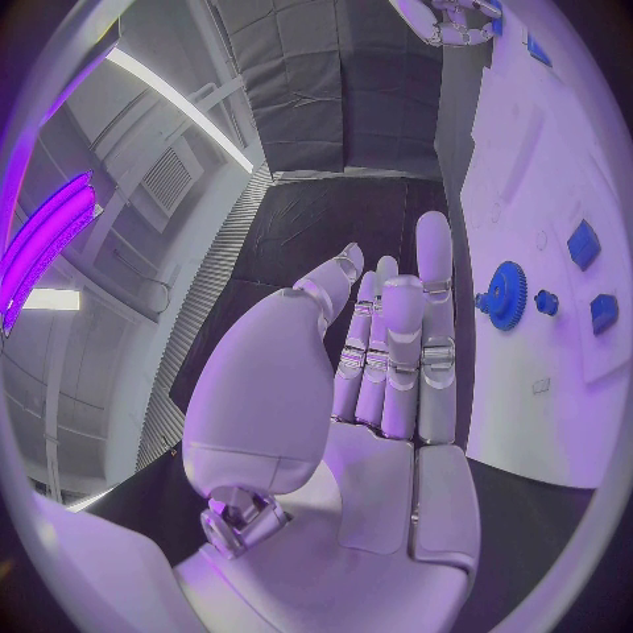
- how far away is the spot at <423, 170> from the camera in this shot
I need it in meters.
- 0.896 meters from the camera.
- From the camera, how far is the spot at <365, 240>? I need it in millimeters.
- I'd estimate 865 millimeters.
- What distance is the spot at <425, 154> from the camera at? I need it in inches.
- Maybe 32.3 inches.
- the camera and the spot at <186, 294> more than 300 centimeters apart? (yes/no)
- No
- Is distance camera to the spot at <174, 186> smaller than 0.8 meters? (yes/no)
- No
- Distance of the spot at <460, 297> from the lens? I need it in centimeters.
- 25.8 centimeters, roughly.
